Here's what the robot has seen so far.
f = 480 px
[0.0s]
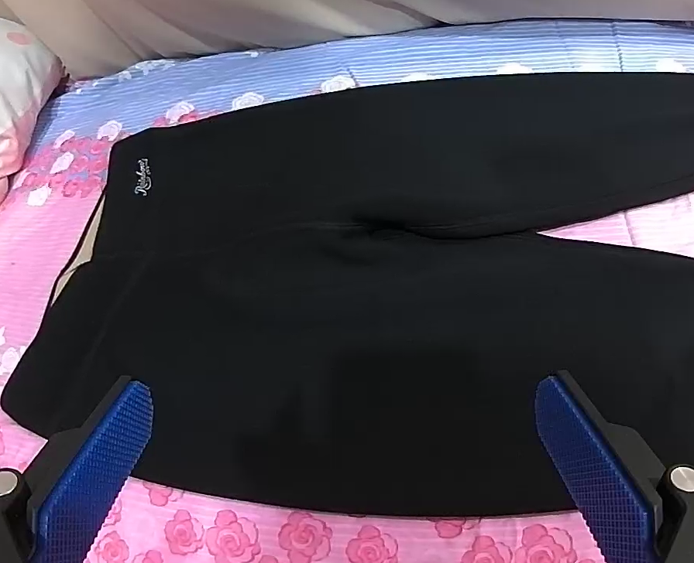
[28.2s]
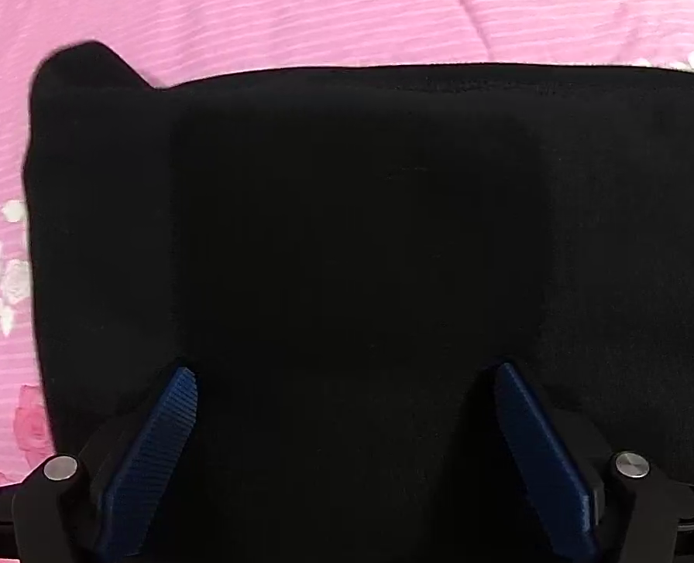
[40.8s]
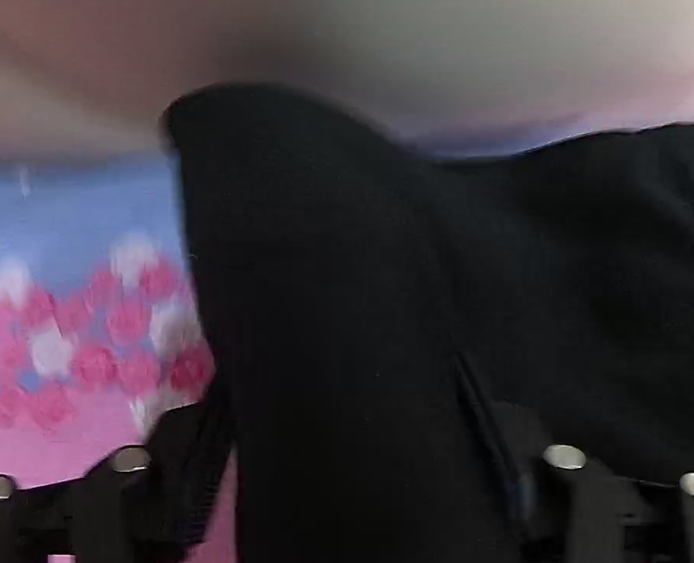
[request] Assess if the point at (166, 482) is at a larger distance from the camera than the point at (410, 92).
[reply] no
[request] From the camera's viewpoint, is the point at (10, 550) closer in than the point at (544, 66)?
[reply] yes
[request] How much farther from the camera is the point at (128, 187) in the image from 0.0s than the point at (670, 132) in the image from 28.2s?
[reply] 12.3 inches
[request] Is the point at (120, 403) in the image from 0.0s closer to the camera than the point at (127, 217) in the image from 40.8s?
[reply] yes
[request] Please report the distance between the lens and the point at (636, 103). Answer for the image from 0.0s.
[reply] 14.9 inches
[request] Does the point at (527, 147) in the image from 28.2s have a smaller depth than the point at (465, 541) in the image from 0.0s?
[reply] yes
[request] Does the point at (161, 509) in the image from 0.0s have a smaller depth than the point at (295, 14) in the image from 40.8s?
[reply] no
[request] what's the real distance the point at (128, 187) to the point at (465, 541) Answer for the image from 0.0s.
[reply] 16.9 inches
